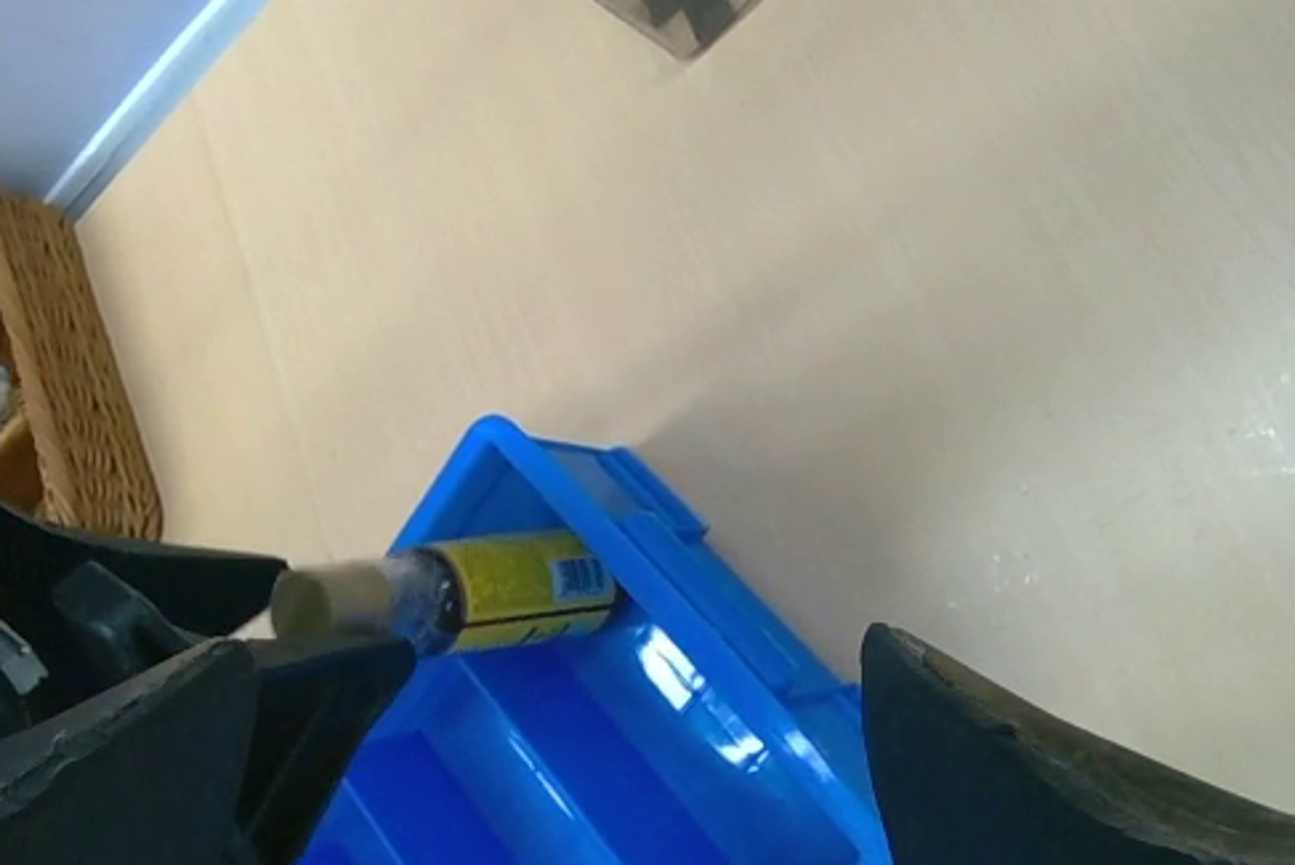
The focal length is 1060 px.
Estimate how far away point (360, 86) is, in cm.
52.3
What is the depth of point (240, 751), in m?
0.14
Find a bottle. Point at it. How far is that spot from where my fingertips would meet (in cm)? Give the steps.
Where the fingertips would meet: pixel (552, 659), depth ≈ 14.9 cm
Bottle: pixel (511, 589), depth ≈ 34.3 cm
Ahead = object depth - fingertip depth = 34.3 - 14.9 = 19.4 cm
Right of the fingertips ≈ -2.0 cm
Down from the fingertips ≈ 0.2 cm
Total distance = √(ahead² + right² + down²) = √(19.4² + (-2.0)² + 0.2²) = 19.5 cm
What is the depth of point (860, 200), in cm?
37.0
